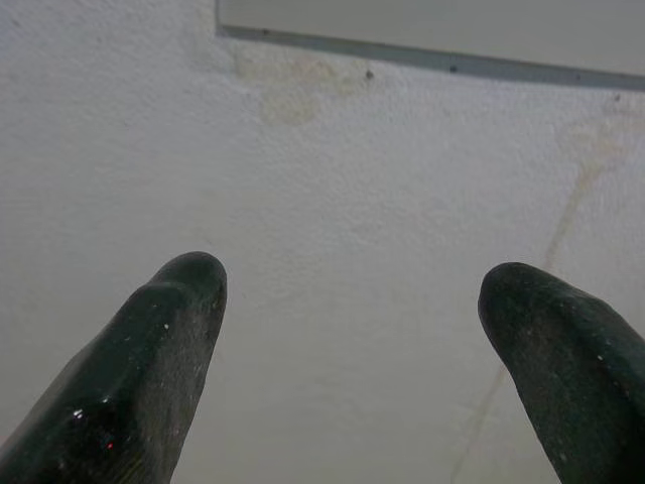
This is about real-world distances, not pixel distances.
Pixel <118, 408> and pixel <37, 177> sit about 10.6 inches from each other.
Pixel <365, 363> and pixel <283, 148> sit about 8.6 inches from each other.
Pixel <222, 87> and pixel <25, 368> sit about 11.9 inches from each other.
Looking through the camera, pixel <118, 408> is about 2.2 inches away.
Ranking pixel <37, 177> and pixel <365, 363> by depth, the farther comes out as pixel <365, 363>.
In this image, the depth of pixel <222, 87> is roughly 9.6 inches.
From the lens, pixel <95, 156> is about 10.2 inches away.
The image puts pixel <283, 148> at a depth of 10.5 inches.
